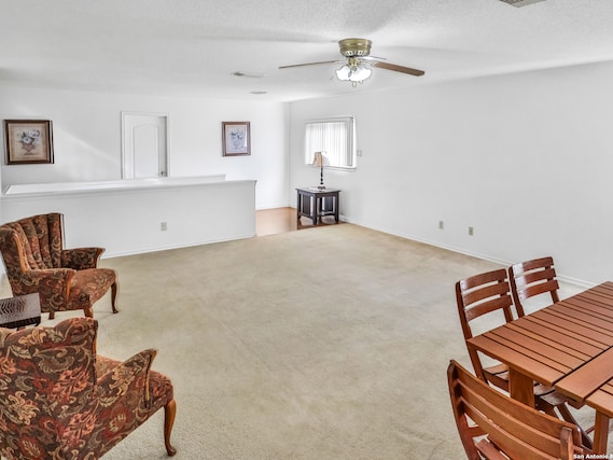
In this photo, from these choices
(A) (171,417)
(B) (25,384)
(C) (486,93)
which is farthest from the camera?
(C) (486,93)

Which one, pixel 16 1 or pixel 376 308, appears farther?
pixel 376 308

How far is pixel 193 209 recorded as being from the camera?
630cm

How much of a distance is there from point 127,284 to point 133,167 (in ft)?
12.2

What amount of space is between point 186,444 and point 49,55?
3.76m

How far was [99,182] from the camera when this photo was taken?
6633 mm

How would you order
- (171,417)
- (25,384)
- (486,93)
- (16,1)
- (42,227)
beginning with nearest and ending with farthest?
1. (25,384)
2. (171,417)
3. (16,1)
4. (42,227)
5. (486,93)

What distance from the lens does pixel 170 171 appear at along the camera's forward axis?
8.16m

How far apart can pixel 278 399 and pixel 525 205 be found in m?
3.86

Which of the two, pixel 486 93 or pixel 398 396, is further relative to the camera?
pixel 486 93

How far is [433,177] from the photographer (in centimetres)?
622

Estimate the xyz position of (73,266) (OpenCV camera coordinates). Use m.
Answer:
(-1.96, 0.31, 3.87)

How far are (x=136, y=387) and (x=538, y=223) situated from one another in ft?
15.1

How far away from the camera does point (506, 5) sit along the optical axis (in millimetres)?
2525

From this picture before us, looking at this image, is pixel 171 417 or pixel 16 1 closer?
pixel 171 417

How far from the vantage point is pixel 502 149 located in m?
5.29

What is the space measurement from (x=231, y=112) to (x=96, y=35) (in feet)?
17.5

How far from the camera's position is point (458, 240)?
19.6 feet

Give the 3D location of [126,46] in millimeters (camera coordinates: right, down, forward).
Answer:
(-1490, -1519, 3787)

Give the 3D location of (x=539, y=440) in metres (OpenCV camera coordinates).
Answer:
(0.60, 0.54, 1.13)

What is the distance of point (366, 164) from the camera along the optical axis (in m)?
7.40

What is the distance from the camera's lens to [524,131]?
5.04 meters

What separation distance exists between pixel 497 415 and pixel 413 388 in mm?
1562
